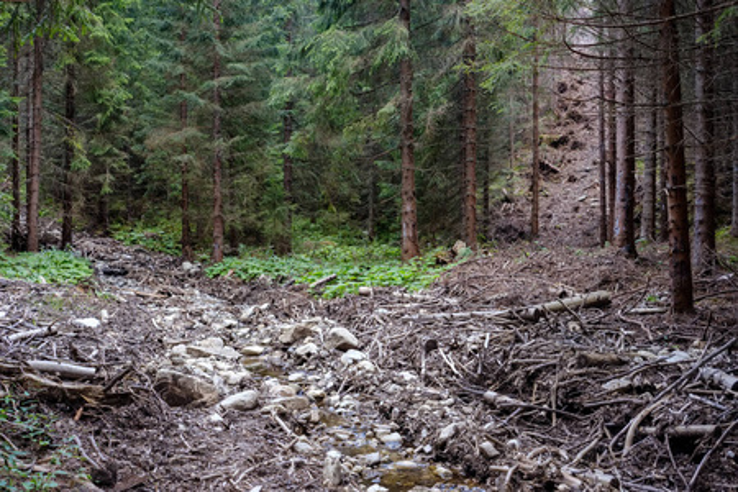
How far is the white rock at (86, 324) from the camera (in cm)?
634.4
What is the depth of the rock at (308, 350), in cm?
723.4
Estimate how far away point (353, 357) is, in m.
6.729
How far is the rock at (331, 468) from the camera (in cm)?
361.3
